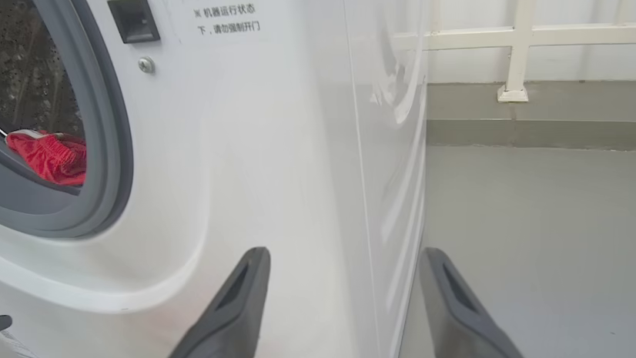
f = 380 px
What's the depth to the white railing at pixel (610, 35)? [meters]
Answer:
~0.733 meters
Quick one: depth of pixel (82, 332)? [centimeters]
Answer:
~39.7 centimeters
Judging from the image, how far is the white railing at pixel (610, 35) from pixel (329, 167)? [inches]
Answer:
~33.6 inches
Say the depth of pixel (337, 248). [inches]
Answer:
~7.9 inches
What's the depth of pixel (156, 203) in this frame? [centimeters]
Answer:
~25.8 centimeters
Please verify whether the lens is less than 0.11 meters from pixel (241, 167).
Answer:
no
